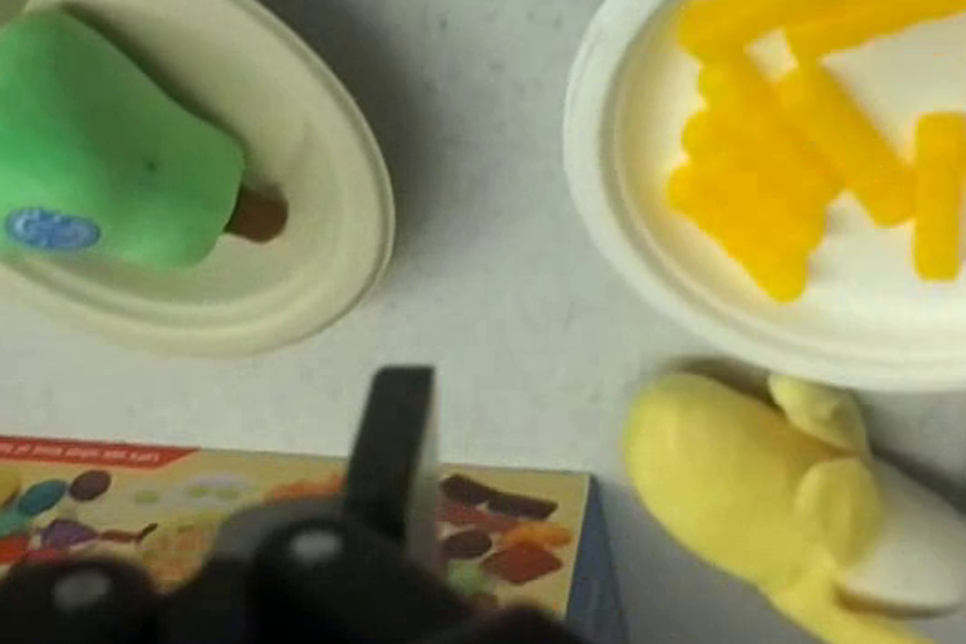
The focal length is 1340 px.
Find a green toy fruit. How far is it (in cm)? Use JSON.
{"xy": [86, 152], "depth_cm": 35.1}
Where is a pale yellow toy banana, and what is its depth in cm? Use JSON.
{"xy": [727, 474], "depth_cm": 40.7}
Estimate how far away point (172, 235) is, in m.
0.377
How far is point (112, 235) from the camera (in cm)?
36.6
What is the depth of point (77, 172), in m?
0.349
